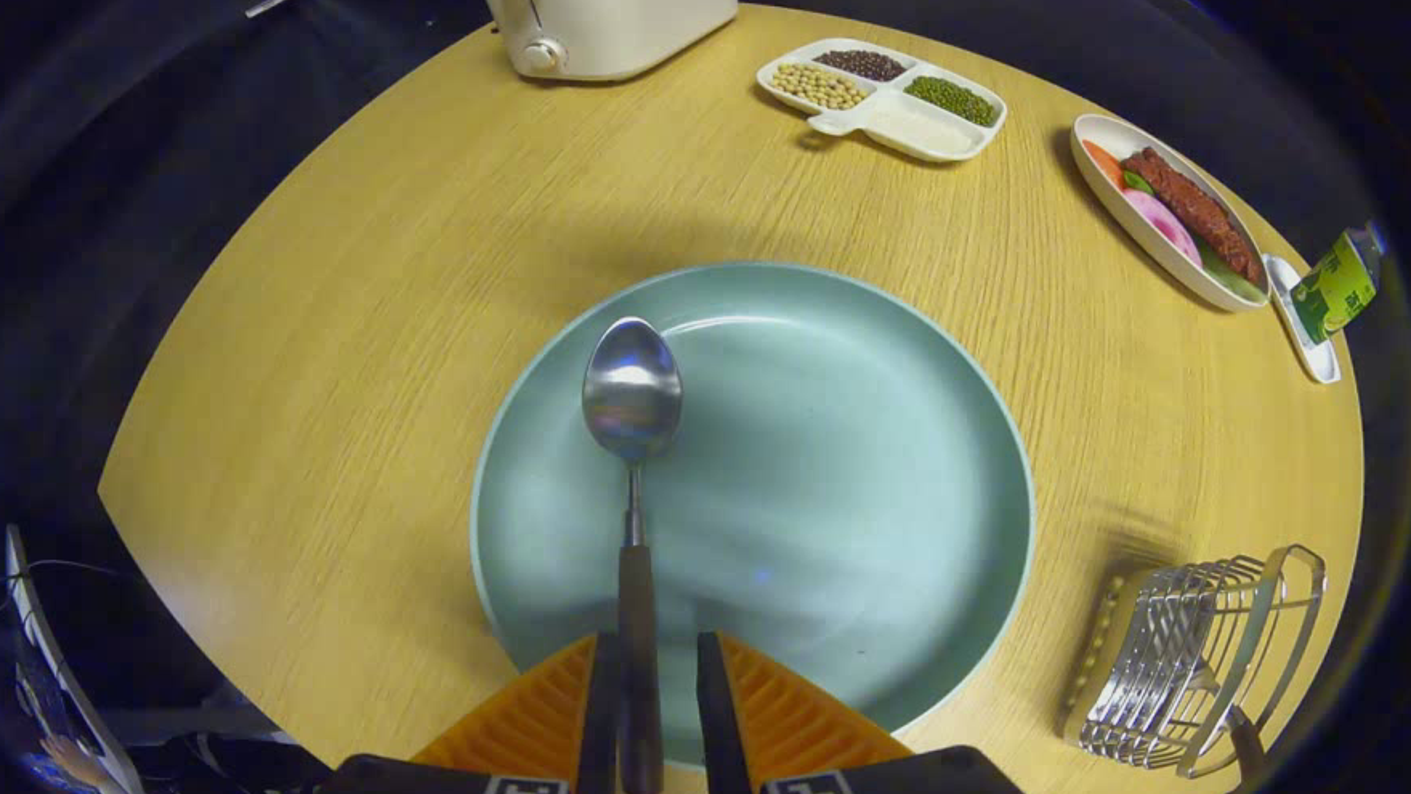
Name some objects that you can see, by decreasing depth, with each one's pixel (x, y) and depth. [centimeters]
- white divided tray: [901, 122]; 24.6 cm
- light green round plate: [842, 491]; 18.7 cm

